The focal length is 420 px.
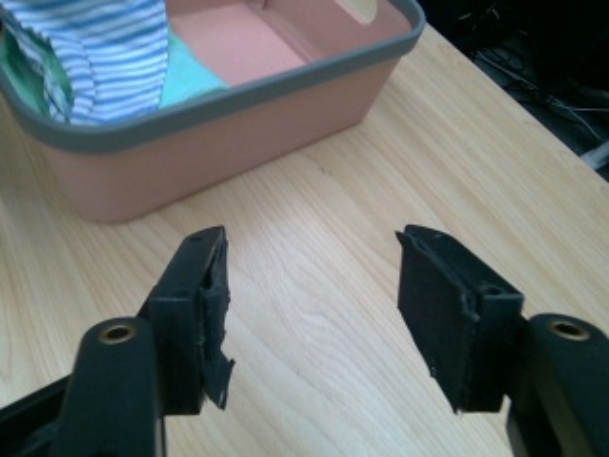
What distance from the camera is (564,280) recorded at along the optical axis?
319 millimetres

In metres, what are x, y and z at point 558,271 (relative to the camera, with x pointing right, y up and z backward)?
(0.191, -0.032, -0.322)

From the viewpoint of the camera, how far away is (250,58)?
0.358 meters

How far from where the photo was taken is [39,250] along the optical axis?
22.8cm

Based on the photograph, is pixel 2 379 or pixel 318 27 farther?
pixel 318 27

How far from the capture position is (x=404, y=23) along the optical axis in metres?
0.309

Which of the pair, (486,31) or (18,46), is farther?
(486,31)

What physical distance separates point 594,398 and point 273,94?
204mm

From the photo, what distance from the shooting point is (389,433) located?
0.743 feet

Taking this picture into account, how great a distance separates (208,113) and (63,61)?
0.127 metres

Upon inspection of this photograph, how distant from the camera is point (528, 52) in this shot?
1.865 m

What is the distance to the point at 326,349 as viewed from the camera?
0.242 meters

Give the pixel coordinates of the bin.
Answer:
(229, 115)

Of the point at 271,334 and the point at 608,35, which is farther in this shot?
the point at 608,35

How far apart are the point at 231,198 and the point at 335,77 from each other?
0.104 meters

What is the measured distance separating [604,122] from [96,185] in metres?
1.984

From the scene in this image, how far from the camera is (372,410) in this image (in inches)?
9.08

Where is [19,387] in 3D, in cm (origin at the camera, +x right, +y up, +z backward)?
(-13.8, -7.7, -19.1)
